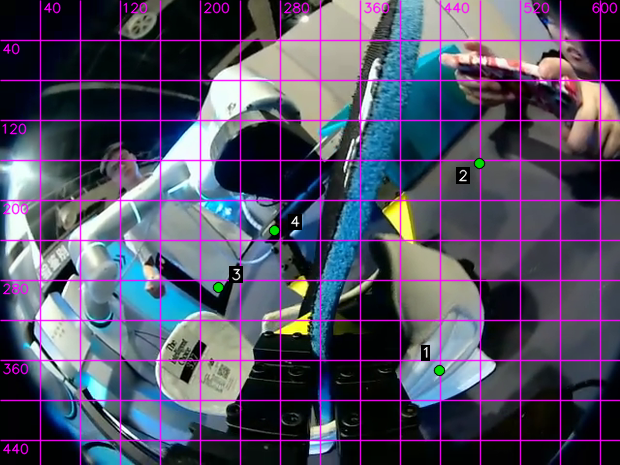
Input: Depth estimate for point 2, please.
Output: Roughly 21 centimetres from the viewpoint.
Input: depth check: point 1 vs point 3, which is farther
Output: That would be point 3.
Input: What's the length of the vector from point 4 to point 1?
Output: 18 centimetres
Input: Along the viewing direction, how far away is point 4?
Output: About 20 centimetres.
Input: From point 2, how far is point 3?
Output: Just about 107 centimetres.
